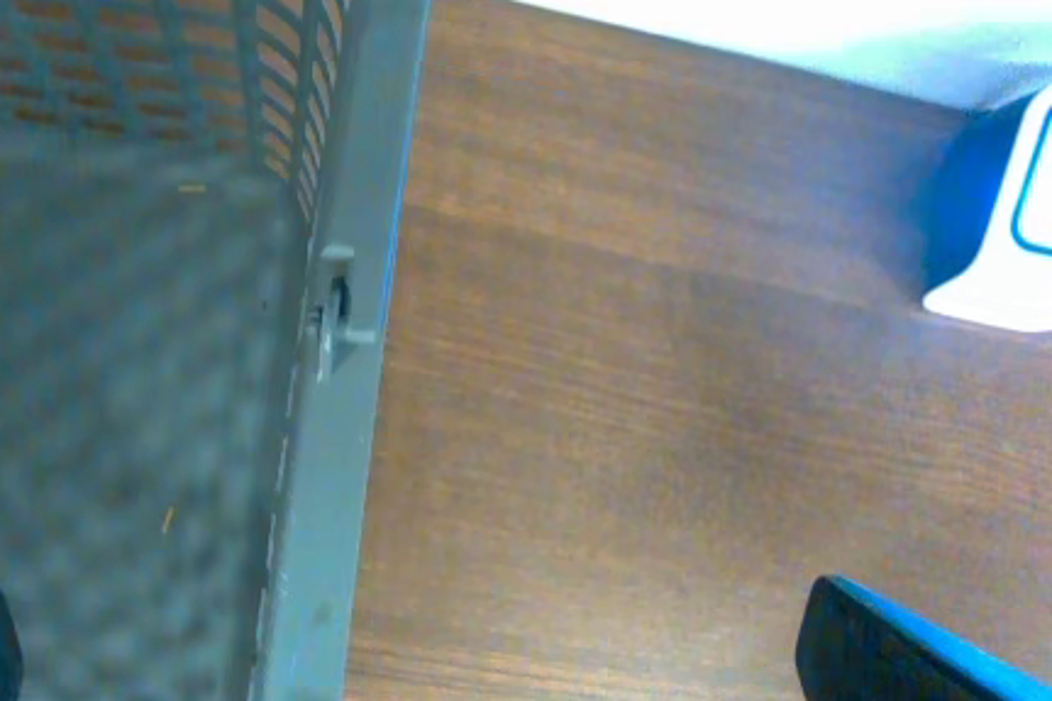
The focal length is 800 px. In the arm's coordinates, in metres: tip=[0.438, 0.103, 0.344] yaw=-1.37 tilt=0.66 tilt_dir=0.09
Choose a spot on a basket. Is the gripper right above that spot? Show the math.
Basket: pixel (25, 123)
Spot straight below the gripper: (357, 532)
Error right in the picture ≈ -0.188 m
Error up in the picture ≈ 0.220 m
Picture right, in the arm's axes = (cos(yaw), sin(yaw)) = (cos(-1.37), sin(-1.37)) = (0.199, -0.980)
Picture up, in the arm's axes = (-sin(yaw), cos(yaw)) = (0.980, 0.199)
Move = error right × picture right + error up × picture up = -0.188 × (0.199, -0.980) + 0.220 × (0.980, 0.199) = (0.178, 0.228) m
New position = tip + move = (0.438, 0.103) + (0.178, 0.228) = (0.616, 0.331) m
Distance to move = √(0.178² + 0.228²) = 0.289 m
Lined up (within 0.02 m)? 0.289 ≥ 0.02, so no
